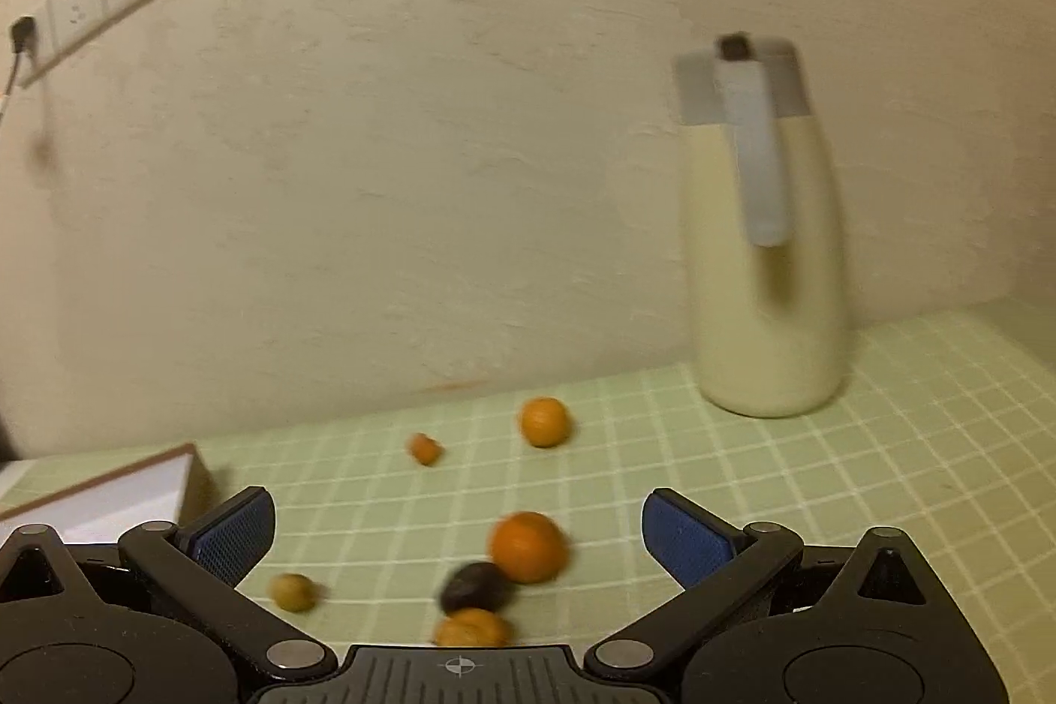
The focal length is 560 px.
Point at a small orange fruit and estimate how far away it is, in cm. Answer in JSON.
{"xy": [529, 548], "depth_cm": 28.9}
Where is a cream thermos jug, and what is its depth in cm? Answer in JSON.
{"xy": [759, 185], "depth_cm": 27.2}
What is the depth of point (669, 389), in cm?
45.4
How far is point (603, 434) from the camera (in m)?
0.420
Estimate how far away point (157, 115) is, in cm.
47.4
